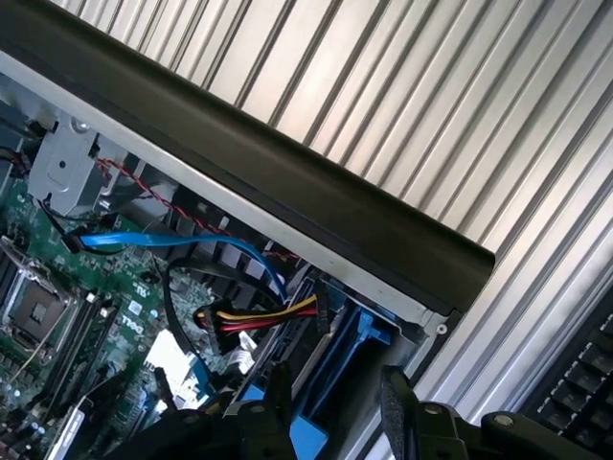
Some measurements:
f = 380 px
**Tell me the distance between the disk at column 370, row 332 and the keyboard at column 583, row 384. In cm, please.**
20.1

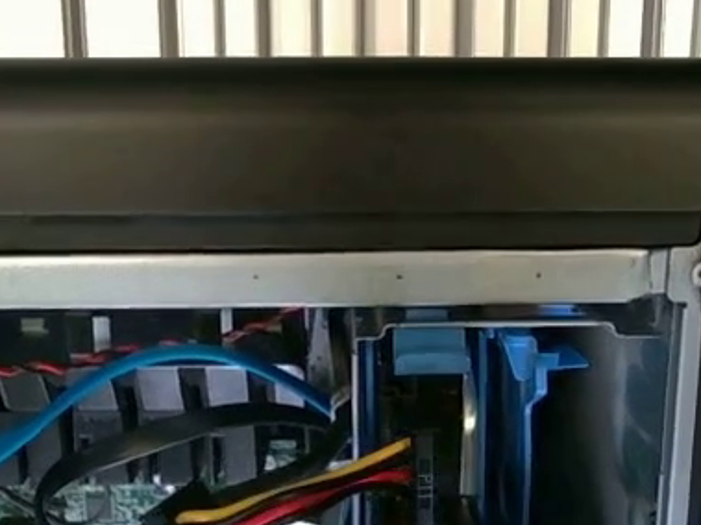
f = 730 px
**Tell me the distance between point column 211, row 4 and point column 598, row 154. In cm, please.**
20.8

